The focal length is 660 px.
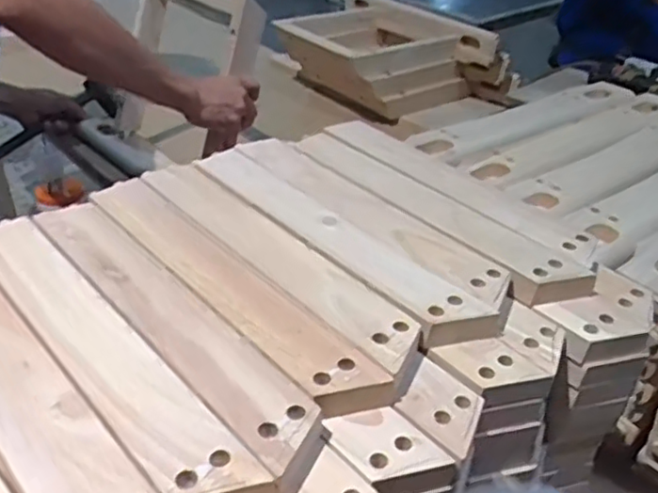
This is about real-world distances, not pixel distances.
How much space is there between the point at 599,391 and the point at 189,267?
28.8 cm

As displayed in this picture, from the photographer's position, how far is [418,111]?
4.600ft

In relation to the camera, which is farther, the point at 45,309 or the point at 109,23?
the point at 109,23

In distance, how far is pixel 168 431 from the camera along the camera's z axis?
1.067 feet

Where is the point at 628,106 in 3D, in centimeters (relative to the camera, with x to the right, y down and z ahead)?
(45.2, -21.1, 97.9)

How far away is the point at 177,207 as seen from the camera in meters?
0.505

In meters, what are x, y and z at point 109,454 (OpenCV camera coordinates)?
(-0.103, 0.098, 0.314)

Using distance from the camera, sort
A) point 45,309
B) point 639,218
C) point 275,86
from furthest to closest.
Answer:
point 275,86
point 639,218
point 45,309

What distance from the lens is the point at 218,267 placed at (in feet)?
1.446

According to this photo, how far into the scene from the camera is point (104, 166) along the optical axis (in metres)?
1.199

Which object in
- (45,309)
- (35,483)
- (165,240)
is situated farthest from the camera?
(165,240)

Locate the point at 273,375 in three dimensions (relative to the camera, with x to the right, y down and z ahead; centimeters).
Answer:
(-3.0, 7.1, 36.3)

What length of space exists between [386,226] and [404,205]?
0.032 m

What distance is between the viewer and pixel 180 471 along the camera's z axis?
1.009 feet

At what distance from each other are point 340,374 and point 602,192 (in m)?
0.872

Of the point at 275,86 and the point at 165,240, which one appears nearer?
the point at 165,240

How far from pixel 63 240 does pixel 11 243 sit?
0.033 metres

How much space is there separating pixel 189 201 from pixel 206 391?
203 mm

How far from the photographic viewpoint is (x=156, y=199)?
51.3 centimetres

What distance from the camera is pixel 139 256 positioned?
17.70 inches

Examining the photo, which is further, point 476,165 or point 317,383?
point 476,165

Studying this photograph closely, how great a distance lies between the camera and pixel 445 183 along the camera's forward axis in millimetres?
546

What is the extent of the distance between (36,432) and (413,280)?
237 millimetres
